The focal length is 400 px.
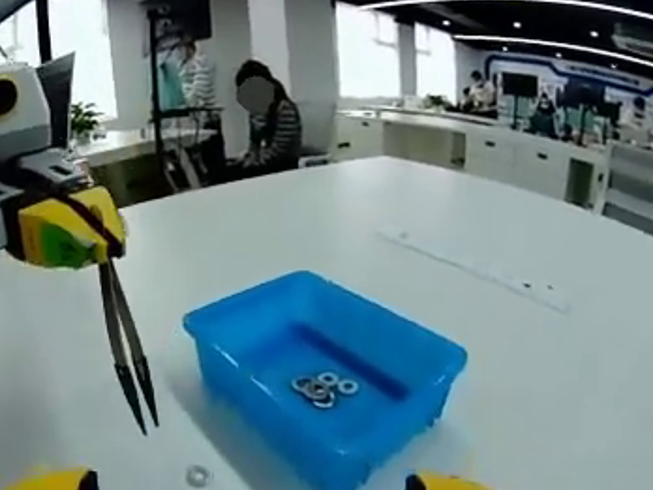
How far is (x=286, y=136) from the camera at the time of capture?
2231 mm

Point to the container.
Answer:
(396, 400)

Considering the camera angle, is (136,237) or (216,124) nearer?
(136,237)

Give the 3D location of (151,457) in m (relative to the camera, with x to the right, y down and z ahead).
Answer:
(-0.107, 0.133, 0.205)

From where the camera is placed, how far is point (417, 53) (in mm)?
5914

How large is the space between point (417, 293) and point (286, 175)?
62.8 cm

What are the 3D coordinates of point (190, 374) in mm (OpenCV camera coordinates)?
(-106, 101, 285)

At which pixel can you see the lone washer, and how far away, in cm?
(197, 475), 19.6 cm

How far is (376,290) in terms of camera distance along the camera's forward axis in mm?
427

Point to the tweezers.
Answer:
[124,340]

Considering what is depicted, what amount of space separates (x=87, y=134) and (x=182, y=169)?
113.0cm

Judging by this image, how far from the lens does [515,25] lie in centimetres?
518.3

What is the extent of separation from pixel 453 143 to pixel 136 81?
11.247 feet

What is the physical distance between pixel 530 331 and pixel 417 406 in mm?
221

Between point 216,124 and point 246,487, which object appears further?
point 216,124

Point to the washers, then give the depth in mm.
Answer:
(321, 389), 270 mm

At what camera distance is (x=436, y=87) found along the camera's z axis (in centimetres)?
632.9

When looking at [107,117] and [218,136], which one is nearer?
[218,136]

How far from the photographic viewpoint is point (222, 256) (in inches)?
19.86

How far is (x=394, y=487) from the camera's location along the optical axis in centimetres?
19.7

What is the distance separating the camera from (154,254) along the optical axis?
513 mm
